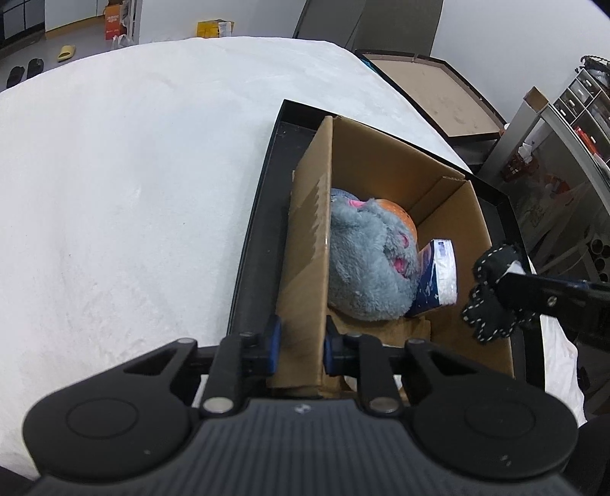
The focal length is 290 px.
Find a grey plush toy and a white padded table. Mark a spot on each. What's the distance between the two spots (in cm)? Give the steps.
Grey plush toy: pixel (366, 263), depth ≈ 18.0 cm
White padded table: pixel (134, 172), depth ≈ 23.9 cm
Gap across the image ≈ 22.5 cm
Depth gap = 23.9 - 18.0 = 5.9 cm
Total distance = √(gap across the image² + depth gap²) = √(22.5² + 5.9²) = 23.3 cm
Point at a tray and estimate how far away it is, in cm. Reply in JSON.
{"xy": [263, 214], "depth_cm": 25.3}
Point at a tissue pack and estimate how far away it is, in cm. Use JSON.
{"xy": [439, 274], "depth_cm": 18.4}
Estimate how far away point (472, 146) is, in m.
0.55
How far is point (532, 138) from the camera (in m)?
0.58
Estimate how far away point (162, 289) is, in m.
0.19
